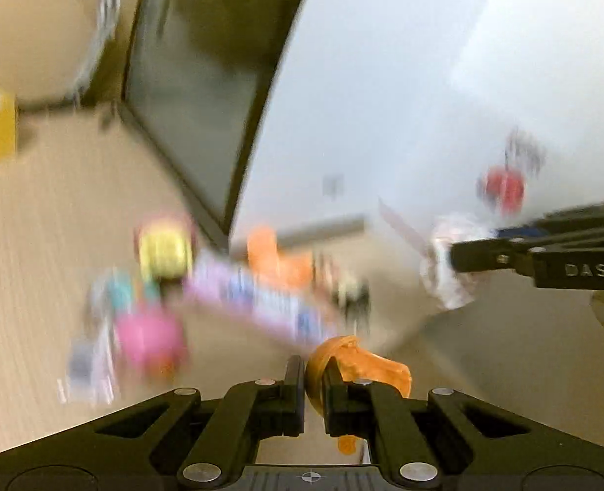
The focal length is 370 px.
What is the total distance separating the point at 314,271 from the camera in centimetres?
30.4

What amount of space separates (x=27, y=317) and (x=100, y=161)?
224 millimetres

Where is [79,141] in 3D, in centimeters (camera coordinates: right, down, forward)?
(-27.9, -13.7, 38.4)

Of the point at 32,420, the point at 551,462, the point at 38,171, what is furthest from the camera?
the point at 38,171

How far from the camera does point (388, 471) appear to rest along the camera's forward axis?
0.188 ft

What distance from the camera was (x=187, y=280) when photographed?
258 millimetres

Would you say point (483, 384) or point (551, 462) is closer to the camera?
point (551, 462)

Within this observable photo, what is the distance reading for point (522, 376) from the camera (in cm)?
29.0

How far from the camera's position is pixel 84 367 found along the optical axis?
189 mm

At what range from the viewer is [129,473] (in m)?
0.05

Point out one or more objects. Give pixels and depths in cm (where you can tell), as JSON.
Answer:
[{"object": "pink packet", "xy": [260, 301], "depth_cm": 26.2}, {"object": "orange plastic toy", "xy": [358, 365]}]

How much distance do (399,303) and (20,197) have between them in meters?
0.38

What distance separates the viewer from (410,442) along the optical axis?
65 mm

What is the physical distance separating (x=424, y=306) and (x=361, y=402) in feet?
0.83

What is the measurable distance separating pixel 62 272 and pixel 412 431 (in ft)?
0.88

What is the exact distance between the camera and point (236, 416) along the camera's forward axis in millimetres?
76

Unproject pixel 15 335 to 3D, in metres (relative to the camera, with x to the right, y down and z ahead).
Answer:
(-0.193, 0.054, 0.181)

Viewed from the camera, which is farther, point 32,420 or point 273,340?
point 273,340
